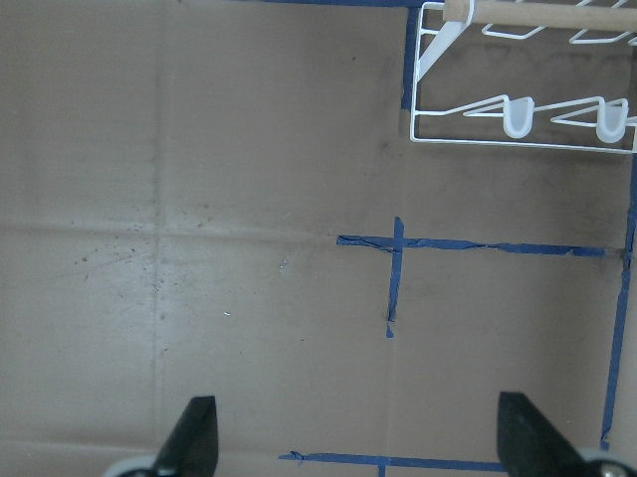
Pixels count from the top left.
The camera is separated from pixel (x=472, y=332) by 49 cm.
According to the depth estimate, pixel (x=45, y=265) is 49 cm from the camera.
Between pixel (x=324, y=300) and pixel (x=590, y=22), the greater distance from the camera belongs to pixel (x=324, y=300).
